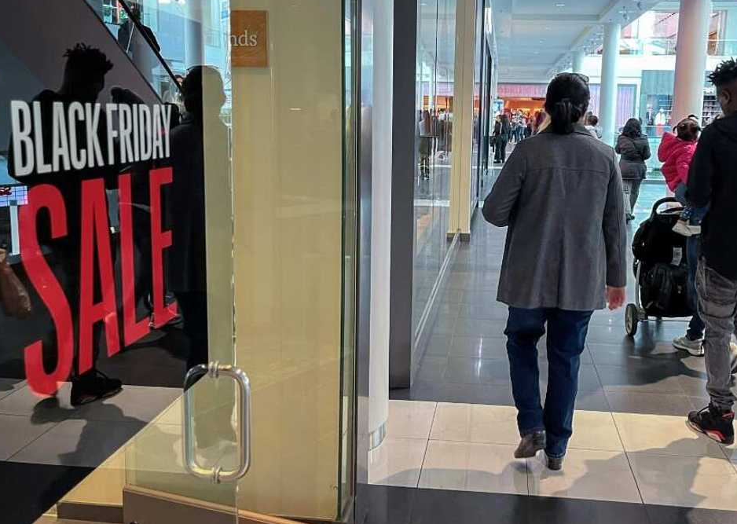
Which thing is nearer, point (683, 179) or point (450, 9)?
point (683, 179)

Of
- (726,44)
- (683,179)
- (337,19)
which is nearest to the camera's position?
(337,19)

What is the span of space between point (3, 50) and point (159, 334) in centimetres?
52

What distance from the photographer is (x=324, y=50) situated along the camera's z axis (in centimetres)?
237

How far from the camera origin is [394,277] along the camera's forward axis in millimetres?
4200

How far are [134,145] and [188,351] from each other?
1.36 ft

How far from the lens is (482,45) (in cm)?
1194

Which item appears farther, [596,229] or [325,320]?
[596,229]

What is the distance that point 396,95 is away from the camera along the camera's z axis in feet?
13.5

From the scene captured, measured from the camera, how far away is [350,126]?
2.38 meters

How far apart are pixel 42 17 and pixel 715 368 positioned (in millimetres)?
3467

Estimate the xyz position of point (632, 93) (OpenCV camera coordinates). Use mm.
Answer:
(10881, -6941, 31092)

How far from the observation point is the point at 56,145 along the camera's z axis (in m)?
0.85

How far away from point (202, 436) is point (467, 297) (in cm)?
550

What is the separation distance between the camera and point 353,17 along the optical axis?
2.32 metres

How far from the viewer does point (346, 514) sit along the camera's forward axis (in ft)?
8.22

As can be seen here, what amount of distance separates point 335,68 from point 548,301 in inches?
53.3

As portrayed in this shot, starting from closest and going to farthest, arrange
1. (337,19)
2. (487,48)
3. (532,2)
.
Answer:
(337,19) → (487,48) → (532,2)

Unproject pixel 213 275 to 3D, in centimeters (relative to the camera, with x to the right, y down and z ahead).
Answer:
(-28, 2, 137)

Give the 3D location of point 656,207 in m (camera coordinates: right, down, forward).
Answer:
(1.97, -0.37, 5.13)

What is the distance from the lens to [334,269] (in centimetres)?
246

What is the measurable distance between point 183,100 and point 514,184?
2.08 meters
